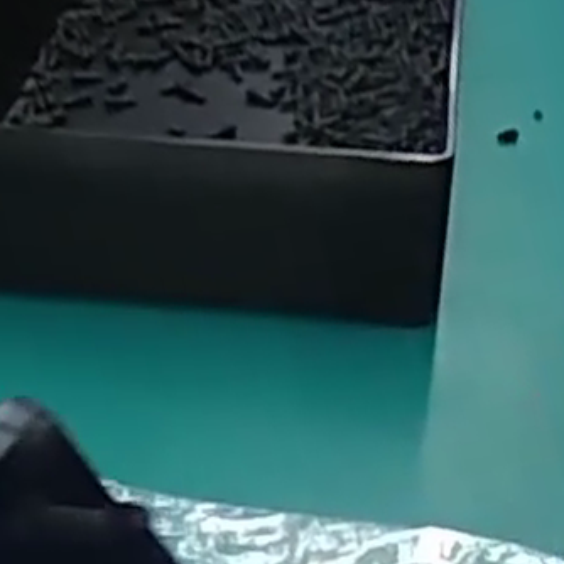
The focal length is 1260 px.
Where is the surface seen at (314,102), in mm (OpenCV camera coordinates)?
(12, -62, 445)

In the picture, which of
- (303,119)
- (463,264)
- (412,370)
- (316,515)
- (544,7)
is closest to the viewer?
(316,515)

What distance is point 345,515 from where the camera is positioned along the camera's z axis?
30.6cm

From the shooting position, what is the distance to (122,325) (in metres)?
0.371

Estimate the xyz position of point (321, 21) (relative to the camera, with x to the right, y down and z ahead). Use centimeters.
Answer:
(1.6, -10.1, 50.4)

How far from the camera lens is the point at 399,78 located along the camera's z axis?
1.474 feet

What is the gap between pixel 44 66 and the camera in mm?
481

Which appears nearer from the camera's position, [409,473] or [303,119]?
[409,473]

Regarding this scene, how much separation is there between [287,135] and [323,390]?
12.2 centimetres

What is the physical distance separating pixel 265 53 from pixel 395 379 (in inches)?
7.14

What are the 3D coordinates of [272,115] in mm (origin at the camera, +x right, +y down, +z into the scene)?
(-3, -58, 451)

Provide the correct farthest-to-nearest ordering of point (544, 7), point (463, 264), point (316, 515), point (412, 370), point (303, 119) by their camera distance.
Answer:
point (544, 7)
point (303, 119)
point (463, 264)
point (412, 370)
point (316, 515)

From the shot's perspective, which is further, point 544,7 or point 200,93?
point 544,7

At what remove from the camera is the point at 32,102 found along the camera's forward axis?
456 mm

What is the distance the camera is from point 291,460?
32.5 centimetres

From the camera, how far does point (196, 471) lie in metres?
0.319

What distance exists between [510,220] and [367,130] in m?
0.056

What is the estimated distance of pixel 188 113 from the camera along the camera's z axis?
0.453 meters

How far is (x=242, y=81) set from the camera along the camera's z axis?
0.470 meters

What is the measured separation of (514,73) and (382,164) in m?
0.295

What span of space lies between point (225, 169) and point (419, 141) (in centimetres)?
8.5

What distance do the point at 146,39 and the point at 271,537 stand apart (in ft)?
0.836

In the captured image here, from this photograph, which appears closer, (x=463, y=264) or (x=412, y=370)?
(x=412, y=370)
